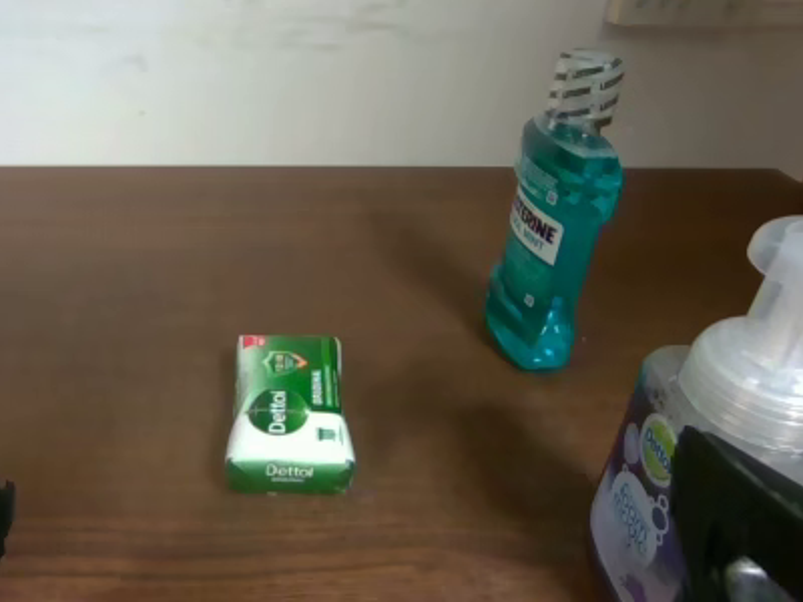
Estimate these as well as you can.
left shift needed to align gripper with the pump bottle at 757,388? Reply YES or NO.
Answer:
NO
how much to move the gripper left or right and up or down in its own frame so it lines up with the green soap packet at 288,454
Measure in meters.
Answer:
left 0.01 m; down 0.13 m
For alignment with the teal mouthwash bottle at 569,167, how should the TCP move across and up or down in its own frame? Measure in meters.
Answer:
right 0.13 m; down 0.03 m
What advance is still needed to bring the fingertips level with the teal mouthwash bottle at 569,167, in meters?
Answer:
0.24 m
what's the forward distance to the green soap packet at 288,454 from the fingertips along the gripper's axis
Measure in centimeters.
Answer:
15 cm
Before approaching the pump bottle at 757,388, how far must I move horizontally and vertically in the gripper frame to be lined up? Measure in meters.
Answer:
right 0.13 m; down 0.05 m
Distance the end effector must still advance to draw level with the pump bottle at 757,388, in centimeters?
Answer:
9 cm
